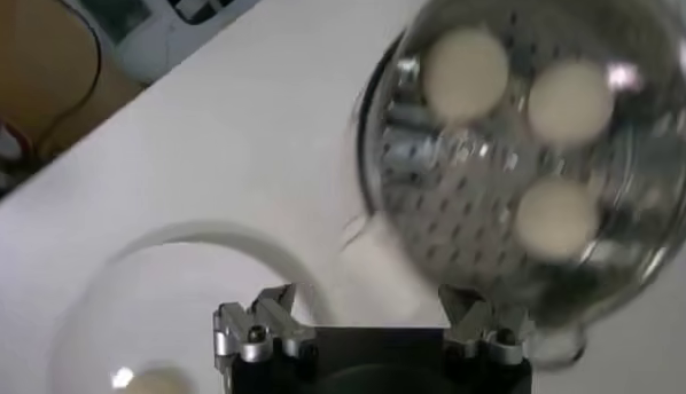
> Roughly how far is pixel (302, 115) from pixel (111, 30) in the actual scene?
72.0 centimetres
> I need the actual distance from pixel (453, 215) to pixel (84, 235), not the on-screen one.
42.5 centimetres
> Give me the range from the camera to pixel (453, 215).
35.6 centimetres
> Depth reading at pixel (111, 30)?
90.4 centimetres
